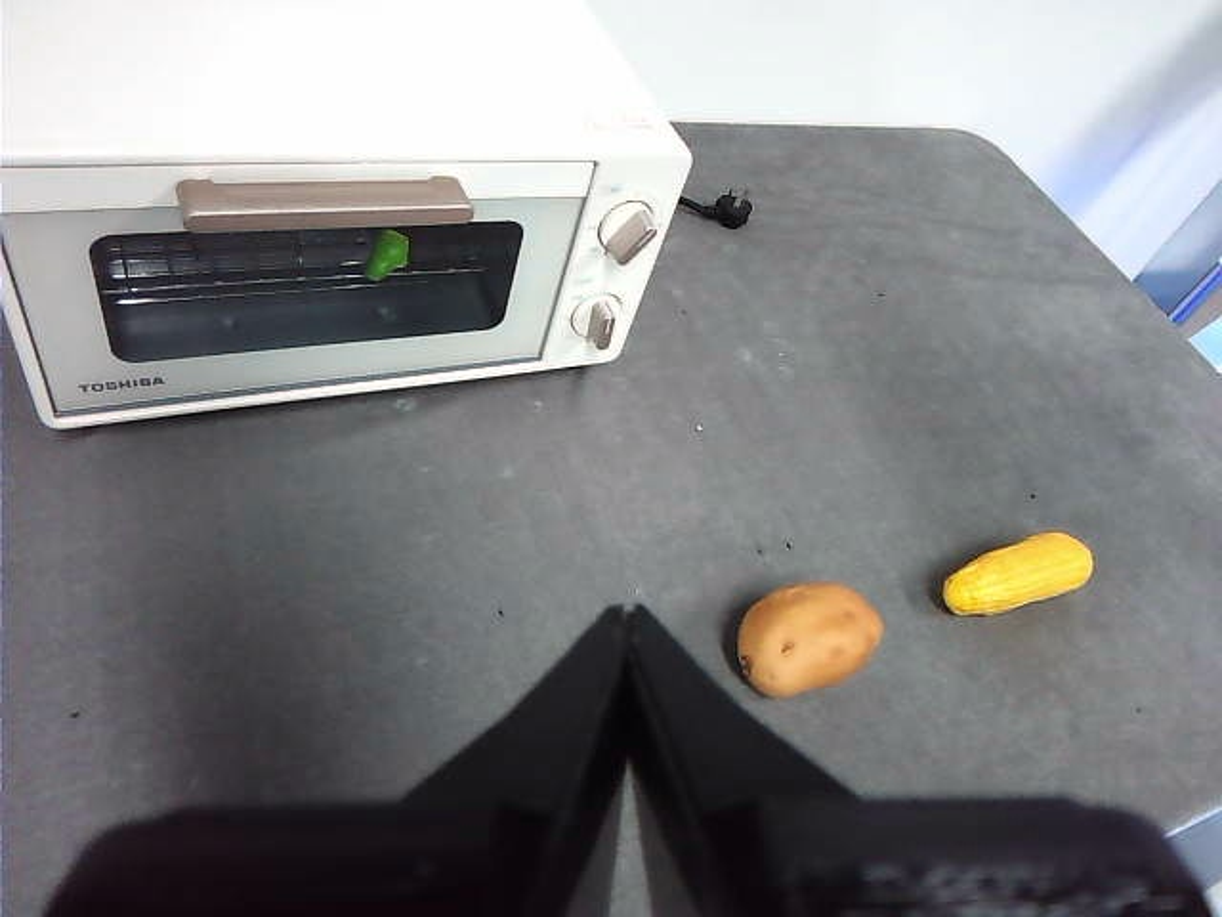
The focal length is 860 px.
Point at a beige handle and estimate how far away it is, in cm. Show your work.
Pixel: (260, 205)
Opposite edges: (180, 206), (468, 202)
Size in the image = sqrt((468 - 180)^2 + (206 - 202)^2) = 288 px
True size ≈ 13.0 cm
Depth = focal length * true size / size in the image = 860 * 13.0 / 288 = 38.8 cm
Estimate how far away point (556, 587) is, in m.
0.539
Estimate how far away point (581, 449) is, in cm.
61.3
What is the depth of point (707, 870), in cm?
7.1
